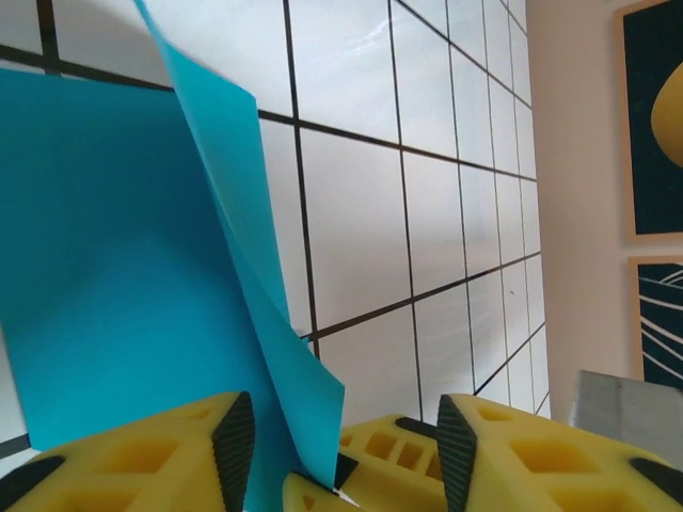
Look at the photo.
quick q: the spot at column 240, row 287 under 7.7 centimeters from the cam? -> no
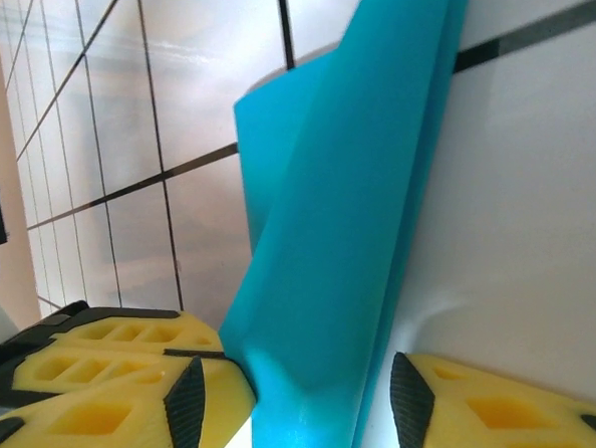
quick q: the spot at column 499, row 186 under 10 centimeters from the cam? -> yes
